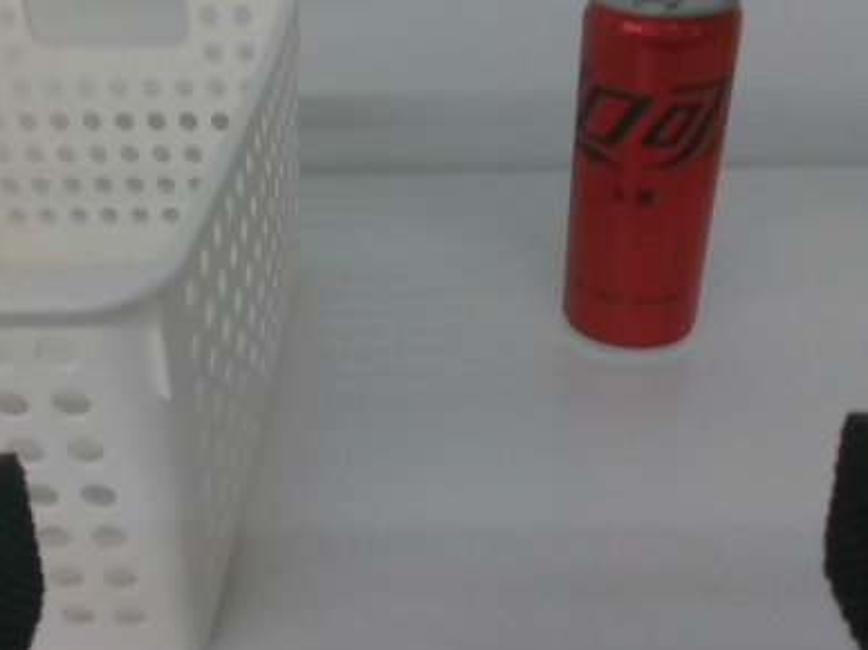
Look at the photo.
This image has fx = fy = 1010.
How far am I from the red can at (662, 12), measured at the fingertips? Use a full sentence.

From the end effector fingertips to the red can at (662, 12) it is 27.2 cm.

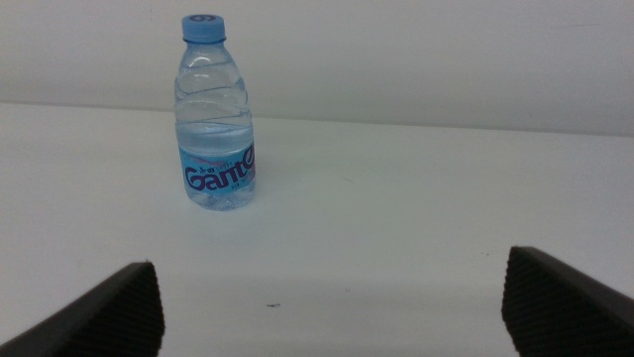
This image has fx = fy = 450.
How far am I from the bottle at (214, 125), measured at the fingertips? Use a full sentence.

From the end effector fingertips to the bottle at (214, 125) it is 27.5 cm.

